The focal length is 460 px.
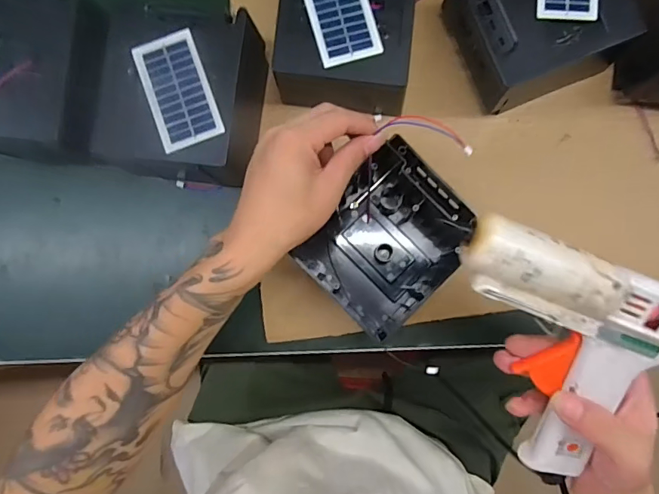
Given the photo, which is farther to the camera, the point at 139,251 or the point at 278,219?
the point at 139,251

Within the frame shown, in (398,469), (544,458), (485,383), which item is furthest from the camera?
(485,383)

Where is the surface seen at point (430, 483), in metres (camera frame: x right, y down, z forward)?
(0.120, 0.276, 0.526)

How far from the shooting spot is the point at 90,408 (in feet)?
1.11

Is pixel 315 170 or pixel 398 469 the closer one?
pixel 315 170

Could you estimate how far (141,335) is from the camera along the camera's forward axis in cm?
34.3

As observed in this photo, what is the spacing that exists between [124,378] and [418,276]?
25.8 centimetres

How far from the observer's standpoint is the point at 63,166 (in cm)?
45.5

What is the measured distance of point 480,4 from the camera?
0.39 meters

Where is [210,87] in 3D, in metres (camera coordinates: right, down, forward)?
(-0.096, -0.132, 0.391)

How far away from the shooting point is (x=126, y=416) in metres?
0.34

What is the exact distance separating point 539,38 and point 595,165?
0.15 meters

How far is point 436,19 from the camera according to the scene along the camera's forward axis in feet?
1.47

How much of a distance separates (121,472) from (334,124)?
30.8cm

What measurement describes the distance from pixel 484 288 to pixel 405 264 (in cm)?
15.8

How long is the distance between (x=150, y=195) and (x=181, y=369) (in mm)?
183

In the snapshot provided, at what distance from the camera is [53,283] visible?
0.46m

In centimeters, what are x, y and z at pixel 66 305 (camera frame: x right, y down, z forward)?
(-24.6, 5.5, 45.9)

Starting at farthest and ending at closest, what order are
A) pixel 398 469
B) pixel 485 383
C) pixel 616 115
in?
pixel 485 383 > pixel 398 469 > pixel 616 115

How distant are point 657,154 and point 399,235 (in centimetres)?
27.6

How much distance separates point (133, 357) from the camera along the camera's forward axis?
0.34 meters

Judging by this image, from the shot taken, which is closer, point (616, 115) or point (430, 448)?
point (616, 115)

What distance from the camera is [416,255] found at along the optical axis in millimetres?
438
